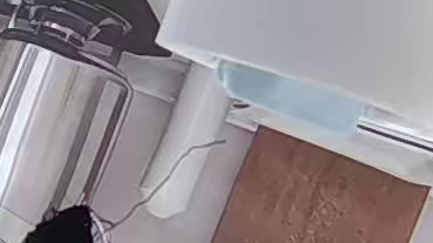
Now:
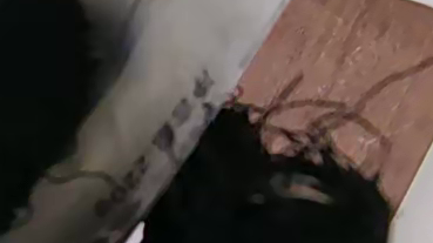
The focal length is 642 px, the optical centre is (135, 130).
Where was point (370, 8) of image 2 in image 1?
[329, 169]
